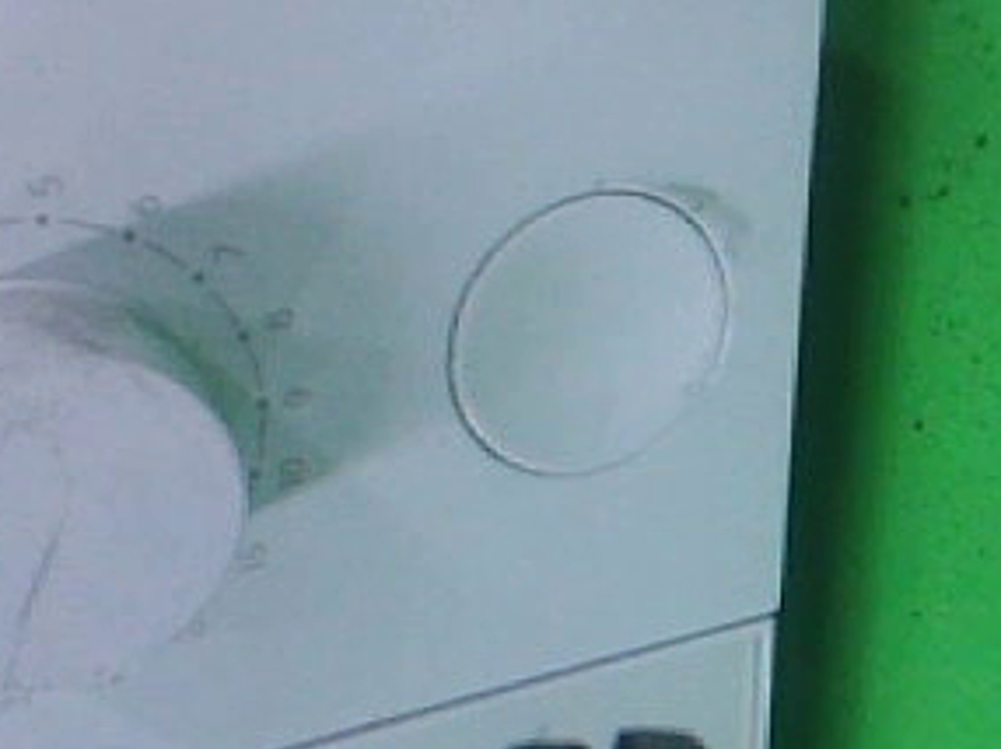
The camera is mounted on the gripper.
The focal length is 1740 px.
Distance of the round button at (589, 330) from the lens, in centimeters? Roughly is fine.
About 20 cm
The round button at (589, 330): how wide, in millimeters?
About 35 mm
